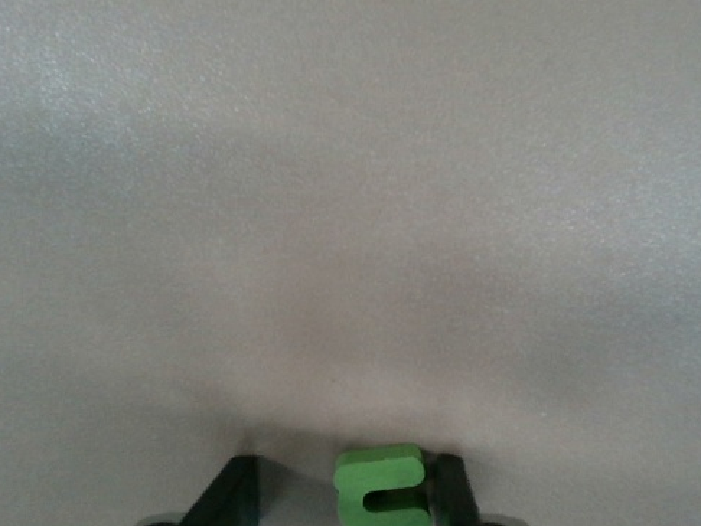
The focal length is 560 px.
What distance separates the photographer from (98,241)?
0.146 meters

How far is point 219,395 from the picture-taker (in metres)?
0.149

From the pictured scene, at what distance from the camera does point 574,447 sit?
0.479 ft

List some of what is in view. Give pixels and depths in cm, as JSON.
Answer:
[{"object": "green letter", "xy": [380, 490], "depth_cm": 14.8}]

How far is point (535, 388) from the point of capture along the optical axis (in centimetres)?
14.5

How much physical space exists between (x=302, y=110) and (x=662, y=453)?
132mm

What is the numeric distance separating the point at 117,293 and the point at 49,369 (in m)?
0.028

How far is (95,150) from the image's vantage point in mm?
143

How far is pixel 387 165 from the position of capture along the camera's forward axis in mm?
141

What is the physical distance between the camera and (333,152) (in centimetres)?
14.1

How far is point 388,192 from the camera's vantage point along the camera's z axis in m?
0.141

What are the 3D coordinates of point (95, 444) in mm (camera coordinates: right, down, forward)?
(-69, 49, 151)

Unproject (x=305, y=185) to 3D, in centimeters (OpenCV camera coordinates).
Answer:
(-1.1, -1.9, 14.2)

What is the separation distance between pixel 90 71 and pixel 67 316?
62 millimetres

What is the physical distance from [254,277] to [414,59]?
0.067 metres
